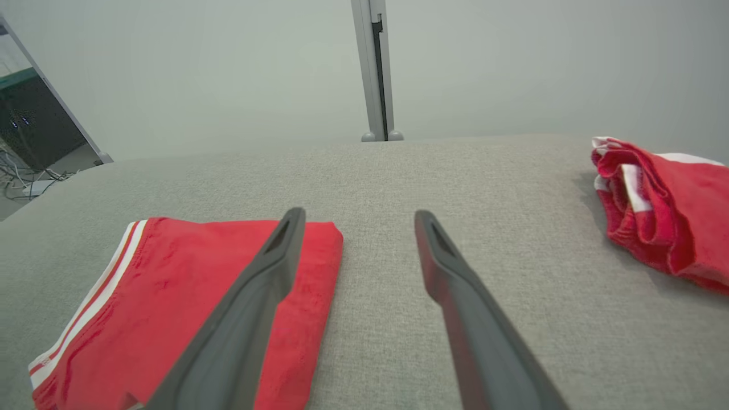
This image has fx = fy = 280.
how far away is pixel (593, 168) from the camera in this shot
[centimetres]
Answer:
30.3
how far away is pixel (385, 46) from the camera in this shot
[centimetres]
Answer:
59.1
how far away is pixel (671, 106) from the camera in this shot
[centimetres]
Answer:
54.3
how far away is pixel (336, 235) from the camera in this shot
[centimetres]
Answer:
23.4
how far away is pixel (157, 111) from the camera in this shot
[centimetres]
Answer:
80.3
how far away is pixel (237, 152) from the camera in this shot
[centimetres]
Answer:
48.9
